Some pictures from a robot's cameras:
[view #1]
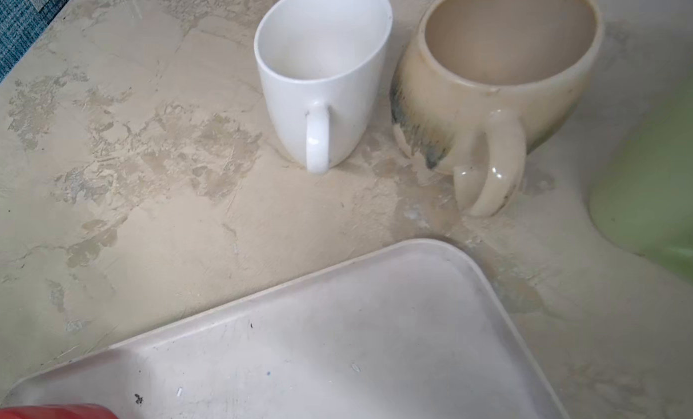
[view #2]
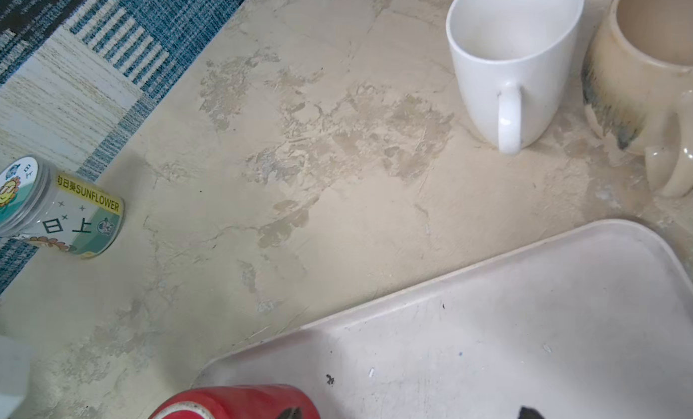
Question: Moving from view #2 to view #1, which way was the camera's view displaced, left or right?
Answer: right

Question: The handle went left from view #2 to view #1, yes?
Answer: yes

